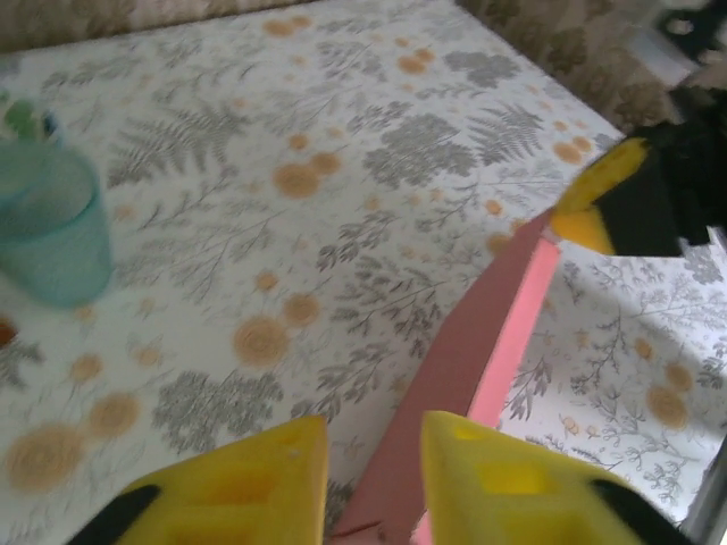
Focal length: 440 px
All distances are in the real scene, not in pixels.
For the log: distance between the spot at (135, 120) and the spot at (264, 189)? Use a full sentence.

The spot at (264, 189) lies at a distance from the spot at (135, 120) of about 14 cm.

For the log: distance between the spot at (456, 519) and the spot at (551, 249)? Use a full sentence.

The spot at (551, 249) lies at a distance from the spot at (456, 519) of about 23 cm.

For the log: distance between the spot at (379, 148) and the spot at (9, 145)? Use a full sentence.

The spot at (9, 145) lies at a distance from the spot at (379, 148) of about 33 cm.

